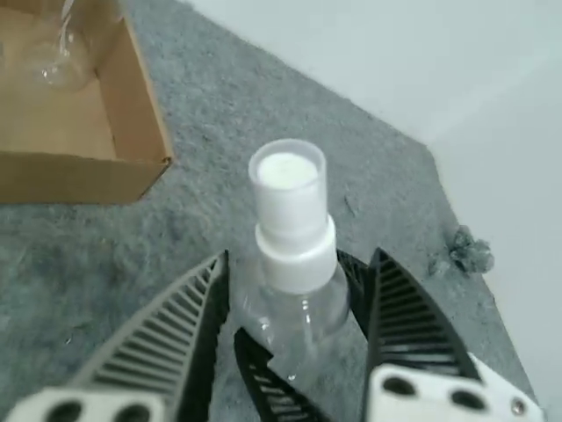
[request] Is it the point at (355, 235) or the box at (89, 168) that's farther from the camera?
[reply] The point at (355, 235)
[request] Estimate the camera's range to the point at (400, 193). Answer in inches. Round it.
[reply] Approx. 21 in
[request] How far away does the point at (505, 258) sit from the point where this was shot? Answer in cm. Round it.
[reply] Approx. 59 cm
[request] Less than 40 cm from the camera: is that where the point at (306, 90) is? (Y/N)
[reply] N
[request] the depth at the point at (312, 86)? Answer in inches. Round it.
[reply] Approx. 20 in
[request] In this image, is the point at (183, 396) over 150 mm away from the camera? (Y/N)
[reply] N
